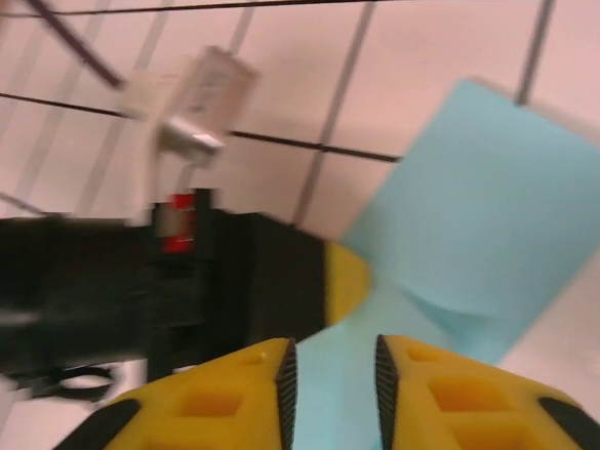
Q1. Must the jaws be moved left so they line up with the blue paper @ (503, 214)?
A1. no

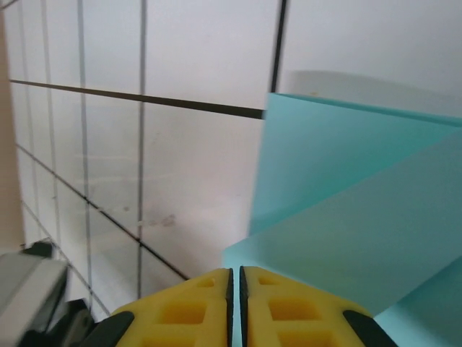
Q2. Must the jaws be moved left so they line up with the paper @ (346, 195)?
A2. no

